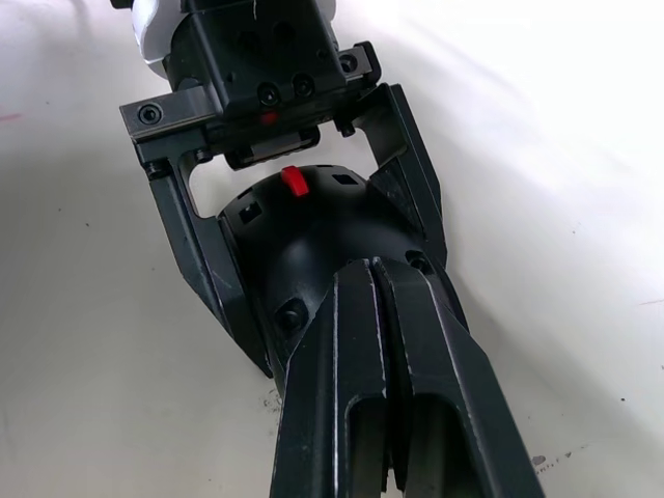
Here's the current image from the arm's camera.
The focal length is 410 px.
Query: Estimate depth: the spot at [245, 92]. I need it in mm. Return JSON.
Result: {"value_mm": 111}
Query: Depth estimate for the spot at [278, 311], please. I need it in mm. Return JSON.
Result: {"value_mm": 110}
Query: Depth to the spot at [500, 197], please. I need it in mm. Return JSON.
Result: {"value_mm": 176}
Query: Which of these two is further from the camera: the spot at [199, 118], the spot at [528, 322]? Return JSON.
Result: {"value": "spot at [528, 322]"}
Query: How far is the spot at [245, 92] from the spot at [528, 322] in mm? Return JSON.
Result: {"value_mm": 119}
